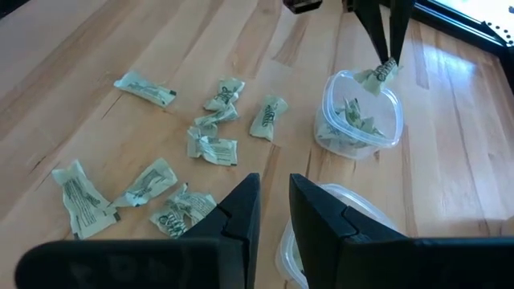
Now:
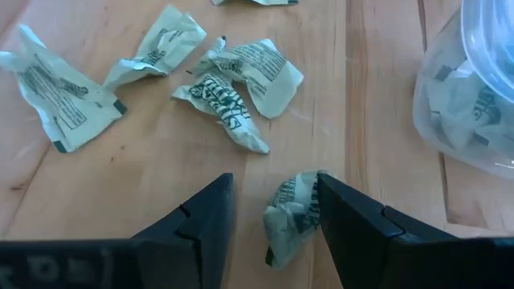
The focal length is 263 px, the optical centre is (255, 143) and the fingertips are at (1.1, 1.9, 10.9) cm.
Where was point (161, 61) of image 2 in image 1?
[148, 193]
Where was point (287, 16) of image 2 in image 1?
[228, 172]
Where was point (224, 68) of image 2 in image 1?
[181, 208]
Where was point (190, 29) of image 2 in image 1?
[169, 177]
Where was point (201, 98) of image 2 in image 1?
[164, 224]
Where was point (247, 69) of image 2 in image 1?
[194, 211]
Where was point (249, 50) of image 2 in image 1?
[197, 202]
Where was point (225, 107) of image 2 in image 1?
[175, 234]
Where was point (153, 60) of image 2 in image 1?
[143, 193]
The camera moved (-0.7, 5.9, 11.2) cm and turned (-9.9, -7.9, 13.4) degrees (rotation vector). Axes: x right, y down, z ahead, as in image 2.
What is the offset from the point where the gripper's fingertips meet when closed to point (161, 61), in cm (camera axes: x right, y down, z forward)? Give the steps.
Same point in image 1: (148, 193)
Lens distortion: small
Corrected for the turn = (148, 193) rotated by (9.9, 7.9, -13.4) degrees = (198, 164)
Disparity in y = 164 - 61 = 103 px
Pixels from centre = 164 - 143 = 21 px
Depth = (focal length * move down - pixels from centre * move ahead) / disparity = (263 * 5.9 - 21 * 11.2) / 103 = (1551.7 - 235.2) / 103 = 1316.5 / 103 = 12.8 cm
Right of the camera = (x - centre x) * depth / focal length = (161 - 255) * 12.8 / 263 = -4.6 cm
Down from the camera = (y - centre y) * depth / focal length = (61 - 143) * 12.8 / 263 = -4.0 cm
Offset = (right, down, depth) - fingertips = (-4.6, -4.0, 12.8) - (1.1, 1.9, 10.9) = (-5.7, -5.9, 1.9) cm
Between the fingers? no
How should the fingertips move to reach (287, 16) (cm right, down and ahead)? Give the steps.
Same point in image 1: (228, 172)
Lens distortion: small
Corrected for the turn = (228, 172) rotated by (9.9, 7.9, -13.4) degrees = (266, 128)
Disparity in y = 128 - 16 = 112 px
Pixels from centre = 128 - 143 = -15 px
Depth = (focal length * move down - pixels from centre * move ahead) / disparity = (263 * 5.9 - (-15) * 11.2) / 112 = (1551.7 - (-168)) / 112 = 1719.7 / 112 = 15.4 cm
Right of the camera = (x - centre x) * depth / focal length = (287 - 255) * 15.4 / 263 = 1.9 cm
Down from the camera = (y - centre y) * depth / focal length = (16 - 143) * 15.4 / 263 = -7.4 cm
Offset = (right, down, depth) - fingertips = (1.9, -7.4, 15.4) - (1.1, 1.9, 10.9) = (0.8, -9.3, 4.5) cm
Between the fingers? no
